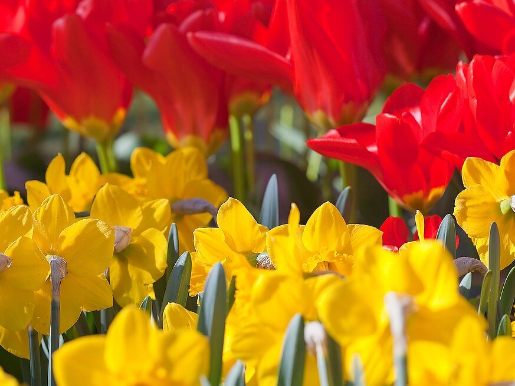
Query: Ignore everything else; how wide is the green leaf seen at (214, 319) (metres)?
Result: 0.013
Query: Give me the width of the yellow flower seen at (402, 280), please. I need it in metres.
Result: 0.060
